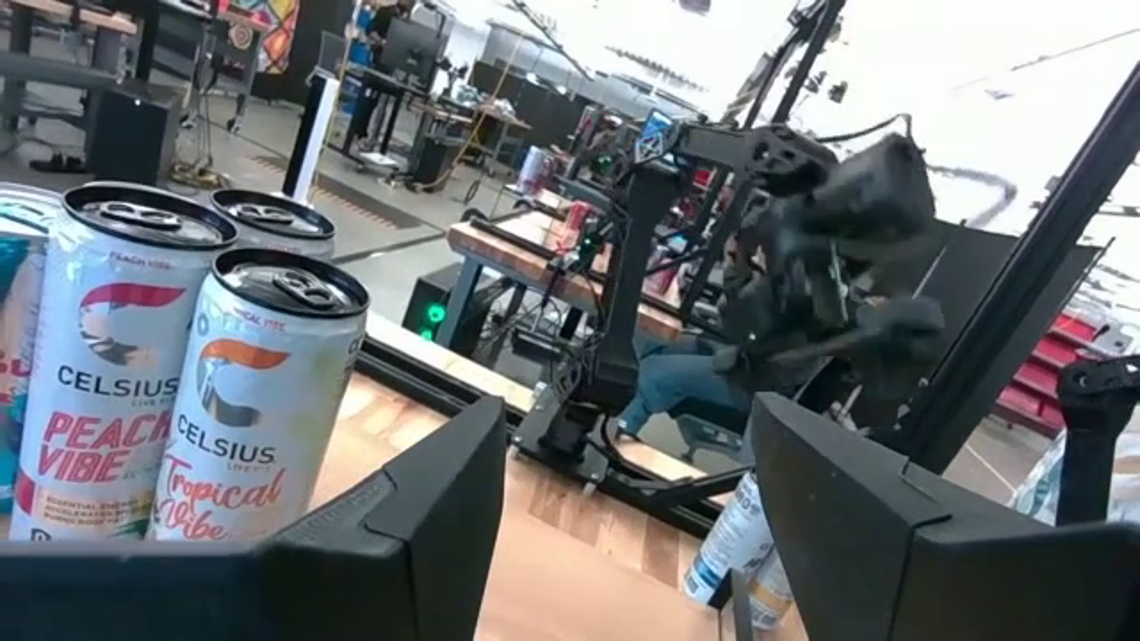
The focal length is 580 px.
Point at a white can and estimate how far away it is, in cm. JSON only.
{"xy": [738, 542], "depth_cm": 57.5}
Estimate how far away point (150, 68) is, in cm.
364.4
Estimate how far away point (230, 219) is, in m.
0.241
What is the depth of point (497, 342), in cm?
273.9
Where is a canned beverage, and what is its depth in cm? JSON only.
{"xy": [136, 241], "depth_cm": 19.1}
